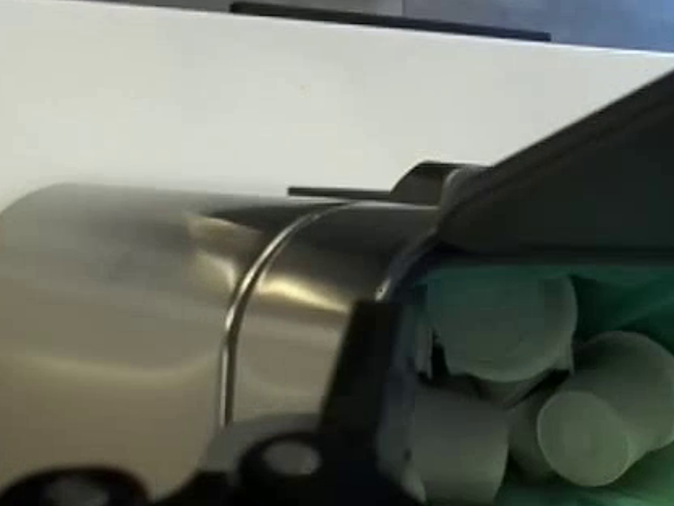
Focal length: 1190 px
Prompt: From this vantage point, how far off is point (423, 226)?
Options: 3.7 cm | 13.3 cm | 25.1 cm | 7.0 cm
Response: 25.1 cm

Prompt: From this vantage point, how far off is point (18, 26)?
Options: 27.3 cm | 41.1 cm
Response: 41.1 cm

Prompt: From this vantage point, how far off is point (130, 111)?
Options: 43.6 cm | 28.7 cm | 66.2 cm | 100.6 cm
Response: 43.6 cm

